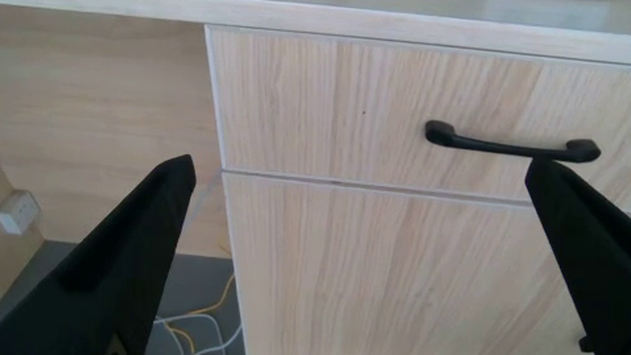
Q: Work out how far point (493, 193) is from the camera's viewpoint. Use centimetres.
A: 34.6 cm
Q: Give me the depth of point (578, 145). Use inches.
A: 11.9 in
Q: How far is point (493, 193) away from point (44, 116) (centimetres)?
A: 95.6 cm
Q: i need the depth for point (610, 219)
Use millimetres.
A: 96 mm
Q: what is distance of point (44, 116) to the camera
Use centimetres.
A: 96.0 cm
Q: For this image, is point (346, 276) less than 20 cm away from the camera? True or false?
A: false
